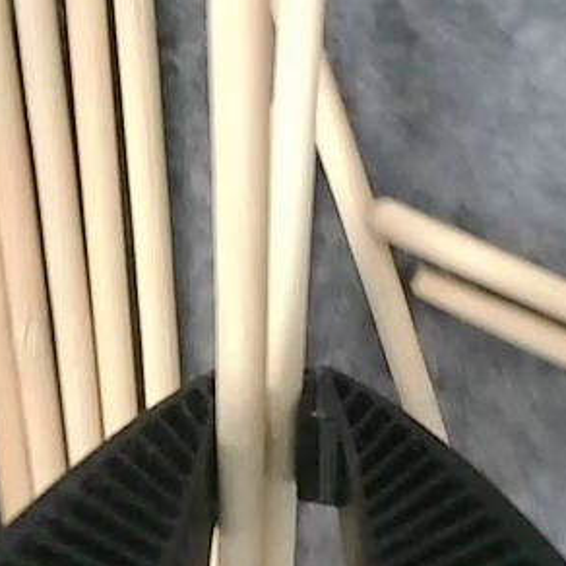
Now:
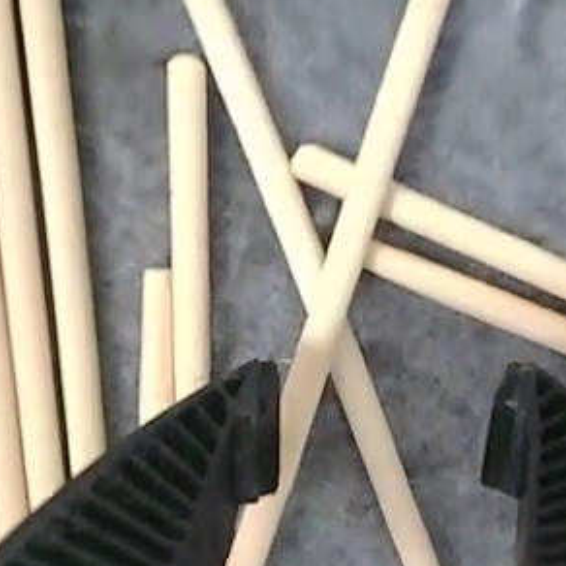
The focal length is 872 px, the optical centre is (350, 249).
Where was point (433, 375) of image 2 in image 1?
[495, 403]
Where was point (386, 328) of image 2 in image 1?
[455, 360]
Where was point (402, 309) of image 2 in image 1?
[470, 344]
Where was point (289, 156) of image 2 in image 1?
[372, 194]
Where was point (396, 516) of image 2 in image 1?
hidden
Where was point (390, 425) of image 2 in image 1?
hidden
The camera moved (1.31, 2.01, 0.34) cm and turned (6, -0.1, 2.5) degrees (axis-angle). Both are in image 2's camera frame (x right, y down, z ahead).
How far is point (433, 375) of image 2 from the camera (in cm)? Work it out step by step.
In image 1: (495, 403)
Lens distortion: small
Without the rotation = (495, 403) rotated by (-6, 0.1, -2.5) degrees = (509, 493)
Parallax in y = 493 − 375 = 118 px
Pixels from centre = 493 − 249 = 244 px
Depth = (focal length × move down − pixels from centre × move ahead) / parallax = (872 × 2.01 − 244 × 0.34) / 118 = (1752.72 − 82.96) / 118 = 1669.76 / 118 = 14.2 cm
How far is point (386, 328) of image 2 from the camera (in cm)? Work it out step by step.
In image 1: (455, 360)
Lens distortion: small
Without the rotation = (455, 360) rotated by (-6, 0.1, -2.5) degrees = (465, 450)
Parallax in y = 450 − 328 = 122 px
Pixels from centre = 450 − 249 = 201 px
Depth = (focal length × move down − pixels from centre × move ahead) / parallax = (872 × 2.01 − 201 × 0.34) / 122 = (1752.72 − 68.34) / 122 = 1684.38 / 122 = 13.8 cm
